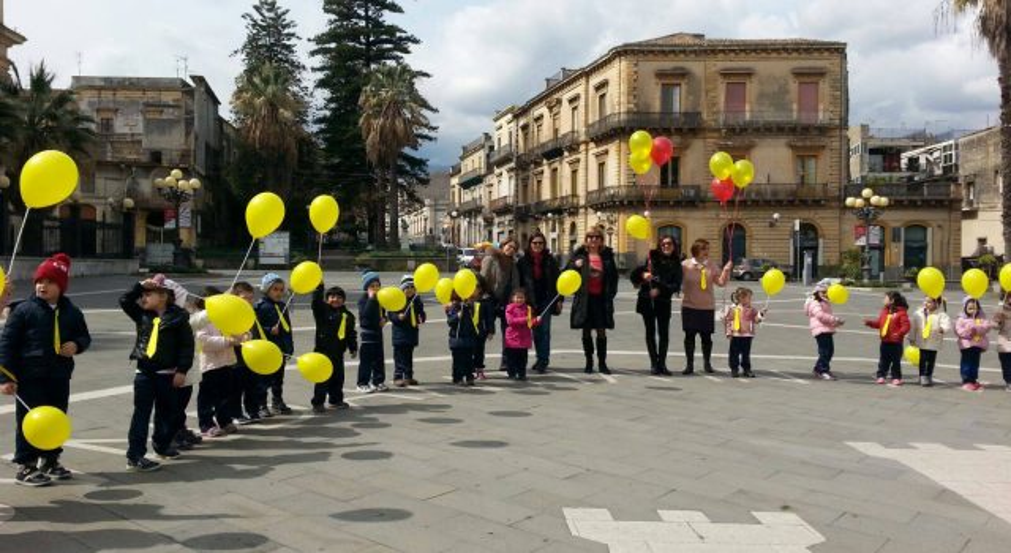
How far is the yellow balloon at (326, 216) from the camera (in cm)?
707.0
